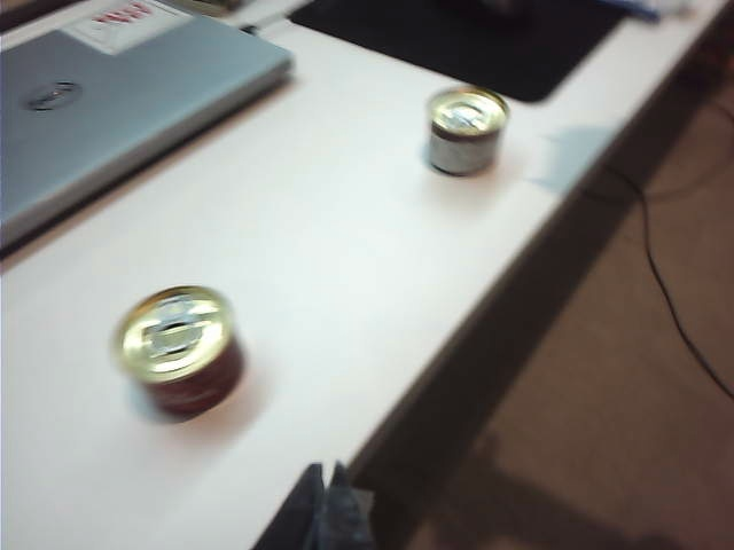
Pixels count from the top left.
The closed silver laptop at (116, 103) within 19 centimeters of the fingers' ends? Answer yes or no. no
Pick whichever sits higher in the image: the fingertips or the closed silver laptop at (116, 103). the closed silver laptop at (116, 103)
